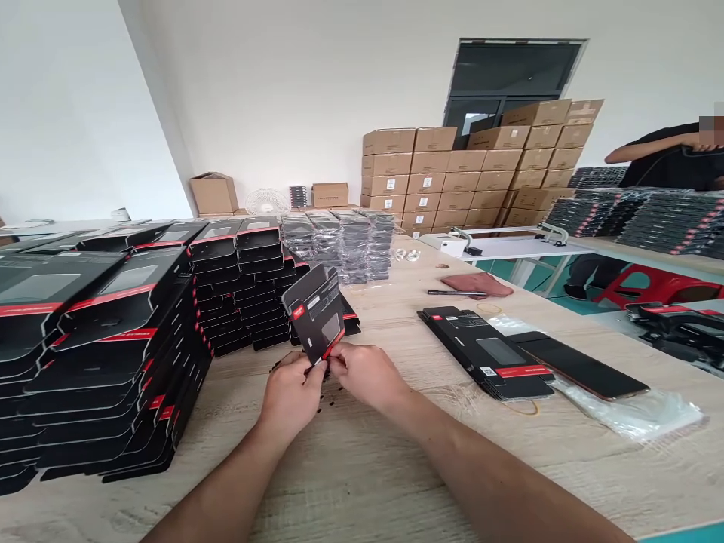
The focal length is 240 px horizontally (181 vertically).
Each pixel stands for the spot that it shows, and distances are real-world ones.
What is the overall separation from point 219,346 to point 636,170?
2.502m

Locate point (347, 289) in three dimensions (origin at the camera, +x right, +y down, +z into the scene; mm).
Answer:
(-50, 68, 724)

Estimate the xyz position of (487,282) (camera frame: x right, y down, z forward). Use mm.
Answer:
(355, 41, 806)

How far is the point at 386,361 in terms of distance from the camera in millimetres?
338

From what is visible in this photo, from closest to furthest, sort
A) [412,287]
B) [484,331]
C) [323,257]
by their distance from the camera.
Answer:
[484,331], [323,257], [412,287]

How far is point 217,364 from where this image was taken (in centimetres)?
41.7

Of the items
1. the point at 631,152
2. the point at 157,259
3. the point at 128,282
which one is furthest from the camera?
the point at 631,152

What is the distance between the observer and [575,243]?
1.387 meters

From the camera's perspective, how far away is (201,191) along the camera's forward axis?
1.856 m

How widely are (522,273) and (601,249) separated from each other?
0.415 metres

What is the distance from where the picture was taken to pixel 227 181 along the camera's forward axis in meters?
1.890

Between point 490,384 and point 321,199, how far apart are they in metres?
2.273

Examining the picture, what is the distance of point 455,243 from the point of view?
45.58 inches

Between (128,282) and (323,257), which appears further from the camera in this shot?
(323,257)

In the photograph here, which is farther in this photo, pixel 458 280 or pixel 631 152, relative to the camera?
pixel 631 152

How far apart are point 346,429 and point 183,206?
238.6 centimetres

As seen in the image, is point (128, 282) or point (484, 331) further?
point (484, 331)

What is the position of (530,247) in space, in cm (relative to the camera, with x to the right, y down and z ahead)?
(78.8, -15.7, 135.2)

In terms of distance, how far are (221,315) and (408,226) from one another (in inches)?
97.07

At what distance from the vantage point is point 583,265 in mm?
2289

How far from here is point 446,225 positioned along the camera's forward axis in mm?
2770

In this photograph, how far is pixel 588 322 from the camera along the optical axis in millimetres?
674

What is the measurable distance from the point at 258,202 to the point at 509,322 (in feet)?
5.180
